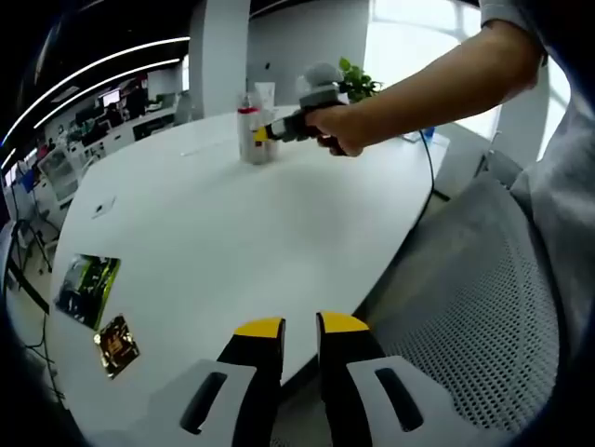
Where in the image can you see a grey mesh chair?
(474,307)

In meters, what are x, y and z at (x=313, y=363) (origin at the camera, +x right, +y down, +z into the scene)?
(0.011, 0.123, 0.142)

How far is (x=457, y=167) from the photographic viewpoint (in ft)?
5.52

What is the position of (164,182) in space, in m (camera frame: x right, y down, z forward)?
(-0.309, -0.093, 0.362)

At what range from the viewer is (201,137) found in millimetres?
624

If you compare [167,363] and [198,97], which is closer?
[167,363]

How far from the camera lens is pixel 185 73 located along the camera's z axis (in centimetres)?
336.5

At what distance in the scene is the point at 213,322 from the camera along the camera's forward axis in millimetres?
162

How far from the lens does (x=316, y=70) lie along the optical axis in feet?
0.74

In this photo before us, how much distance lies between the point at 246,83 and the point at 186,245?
4.02 m

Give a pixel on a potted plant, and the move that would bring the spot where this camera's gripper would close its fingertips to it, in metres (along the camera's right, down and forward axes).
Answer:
(358, 86), offset (0.320, -0.805, 0.738)

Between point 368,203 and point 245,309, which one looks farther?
point 368,203

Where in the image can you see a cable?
[430,163]

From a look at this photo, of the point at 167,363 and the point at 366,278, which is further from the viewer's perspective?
the point at 366,278

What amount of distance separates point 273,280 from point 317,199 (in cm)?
17.2

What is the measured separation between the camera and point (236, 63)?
207.6cm

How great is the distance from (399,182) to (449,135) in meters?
2.07

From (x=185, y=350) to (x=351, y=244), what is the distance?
23.5 centimetres

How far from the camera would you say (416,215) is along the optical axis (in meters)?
0.32

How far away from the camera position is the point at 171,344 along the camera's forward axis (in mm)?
135
